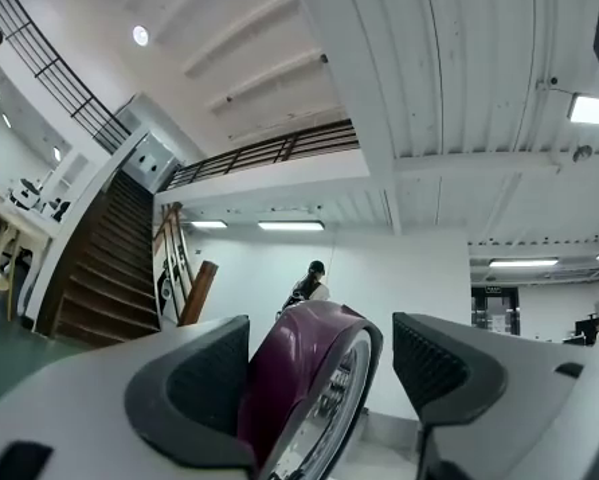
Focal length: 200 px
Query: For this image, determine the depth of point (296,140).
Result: Somewhere near 303 cm.
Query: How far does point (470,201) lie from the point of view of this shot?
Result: That's 194 cm.
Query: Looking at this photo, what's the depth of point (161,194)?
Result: It's 466 cm away.
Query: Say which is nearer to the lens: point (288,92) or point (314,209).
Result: Point (314,209) is closer to the camera.
